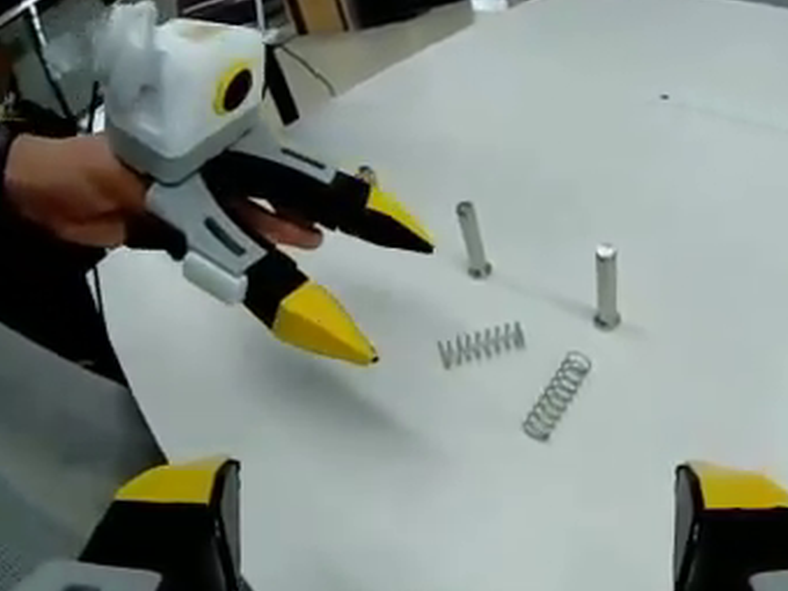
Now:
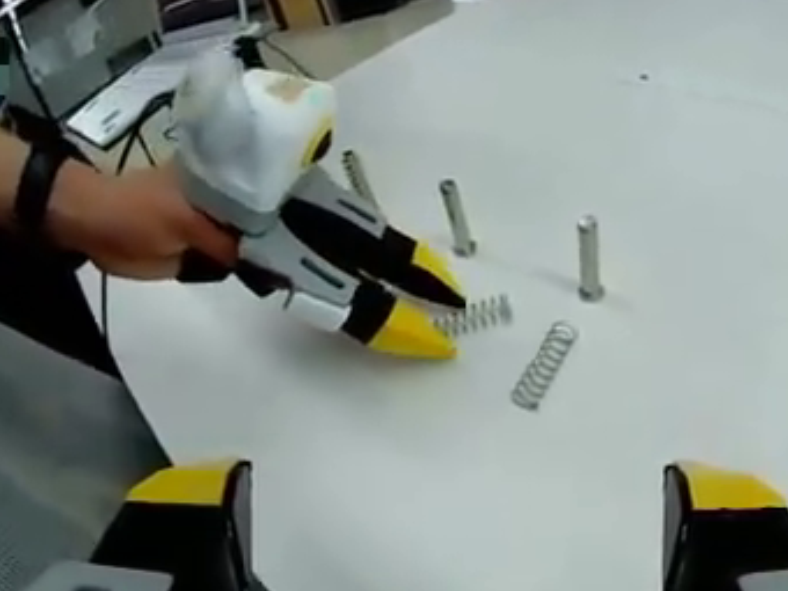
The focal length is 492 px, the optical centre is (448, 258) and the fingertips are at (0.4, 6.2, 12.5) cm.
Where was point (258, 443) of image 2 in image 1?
[259, 459]
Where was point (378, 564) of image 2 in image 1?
[375, 584]
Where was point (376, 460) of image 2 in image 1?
[380, 484]
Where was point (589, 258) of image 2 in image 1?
[607, 286]
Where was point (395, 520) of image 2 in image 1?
[396, 544]
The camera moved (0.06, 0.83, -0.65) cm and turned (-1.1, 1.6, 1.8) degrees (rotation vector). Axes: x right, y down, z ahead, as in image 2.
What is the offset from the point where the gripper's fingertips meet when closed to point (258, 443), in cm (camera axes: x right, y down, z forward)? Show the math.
In image 1: (259, 459)
Lens distortion: too large to triangulate
Depth: about 27.2 cm
Right of the camera: about -11.7 cm
Down from the camera: about 11.5 cm
From the fingertips = (right, down, depth) - fingertips = (-11.7, 11.5, 27.2) - (0.4, 6.2, 12.5) = (-12.1, 5.3, 14.7) cm
Between the fingers? no
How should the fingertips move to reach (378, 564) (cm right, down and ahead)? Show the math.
In image 1: (375, 584)
Lens distortion: too large to triangulate
Depth: about 20.3 cm
Right of the camera: about -3.4 cm
Down from the camera: about 14.8 cm
From the fingertips = (right, down, depth) - fingertips = (-3.4, 14.8, 20.3) - (0.4, 6.2, 12.5) = (-3.8, 8.6, 7.8) cm
Between the fingers? no
